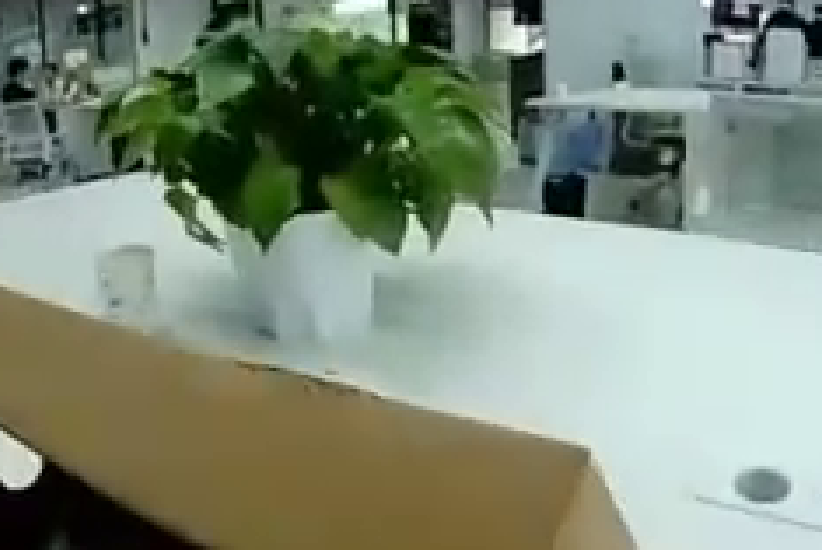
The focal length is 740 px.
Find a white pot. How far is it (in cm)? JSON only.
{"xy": [306, 285], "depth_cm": 69.7}
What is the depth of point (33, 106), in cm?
558.5
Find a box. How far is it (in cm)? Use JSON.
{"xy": [320, 527], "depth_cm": 11.6}
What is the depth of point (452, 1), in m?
5.757
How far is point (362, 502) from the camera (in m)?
0.116
